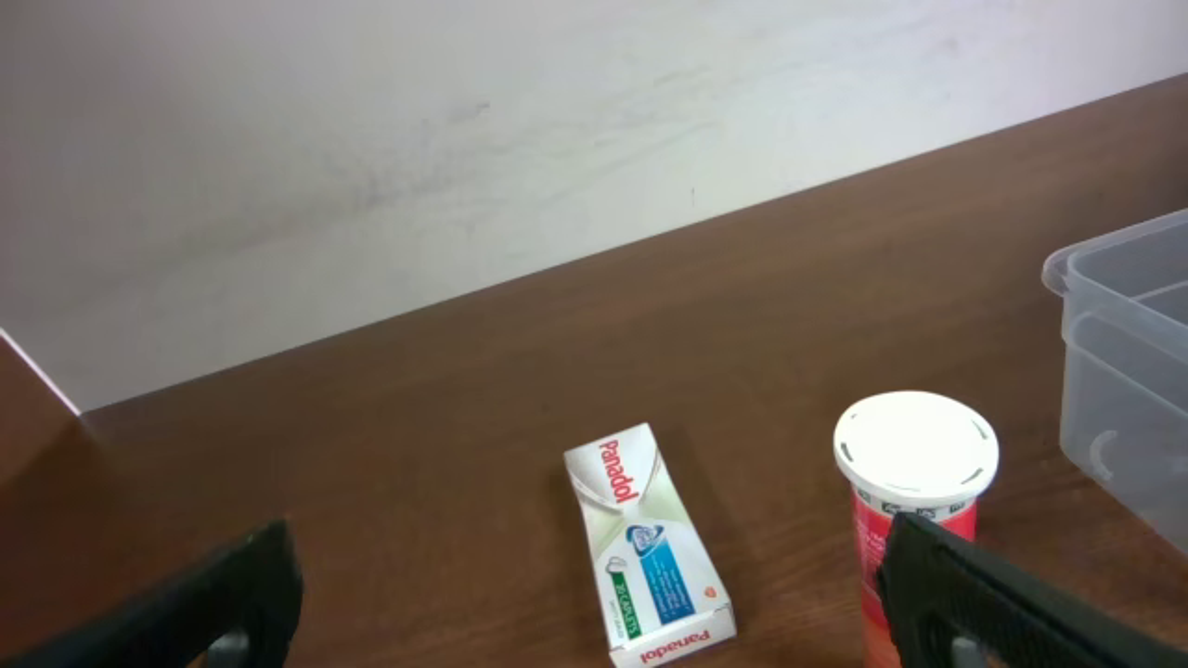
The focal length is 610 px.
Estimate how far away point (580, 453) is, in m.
0.34
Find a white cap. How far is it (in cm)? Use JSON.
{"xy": [914, 438], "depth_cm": 14.3}
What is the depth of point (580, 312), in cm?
52.9
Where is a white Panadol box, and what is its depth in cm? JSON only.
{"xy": [661, 592], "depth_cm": 24.7}
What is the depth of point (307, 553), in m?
0.37
